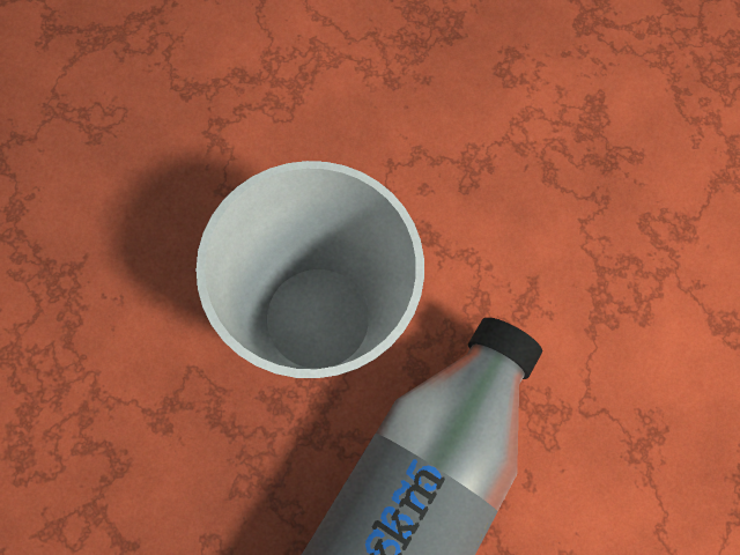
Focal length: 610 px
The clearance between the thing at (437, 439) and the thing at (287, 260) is 0.022m.
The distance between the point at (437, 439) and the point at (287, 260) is 0.109m.
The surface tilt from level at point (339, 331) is 0 deg.
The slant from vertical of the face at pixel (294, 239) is 8 deg.
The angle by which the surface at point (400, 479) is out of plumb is 63 deg.
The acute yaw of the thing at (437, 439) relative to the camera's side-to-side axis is 58 deg.
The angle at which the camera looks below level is 74 deg.
